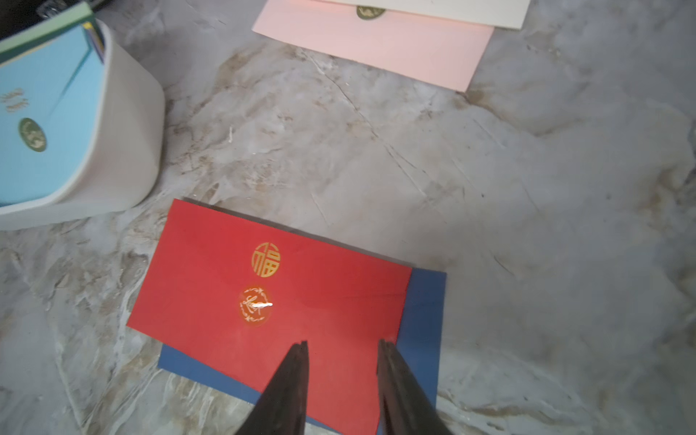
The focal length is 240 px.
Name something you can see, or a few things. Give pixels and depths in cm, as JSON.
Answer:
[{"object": "navy envelope", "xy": [426, 313], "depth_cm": 16.4}]

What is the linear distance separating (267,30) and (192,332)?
274 mm

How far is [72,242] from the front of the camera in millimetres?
256

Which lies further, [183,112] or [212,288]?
[183,112]

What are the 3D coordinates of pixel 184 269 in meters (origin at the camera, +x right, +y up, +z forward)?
(-0.137, -0.043, 0.211)

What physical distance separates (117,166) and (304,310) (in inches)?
7.50

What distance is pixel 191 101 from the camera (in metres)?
0.255

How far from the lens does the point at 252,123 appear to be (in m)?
0.231

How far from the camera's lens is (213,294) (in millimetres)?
201

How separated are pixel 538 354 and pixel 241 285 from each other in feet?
0.681

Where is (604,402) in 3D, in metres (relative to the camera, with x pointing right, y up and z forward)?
(0.146, -0.097, 0.136)

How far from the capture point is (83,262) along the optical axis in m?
0.247

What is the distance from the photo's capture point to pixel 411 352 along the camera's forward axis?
162 mm

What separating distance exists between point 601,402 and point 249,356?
8.70 inches

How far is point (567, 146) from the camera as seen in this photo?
16.5 centimetres

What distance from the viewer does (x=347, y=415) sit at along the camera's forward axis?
0.162 meters

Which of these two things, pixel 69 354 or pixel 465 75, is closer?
pixel 465 75

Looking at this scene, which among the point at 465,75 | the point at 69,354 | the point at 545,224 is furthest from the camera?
the point at 69,354
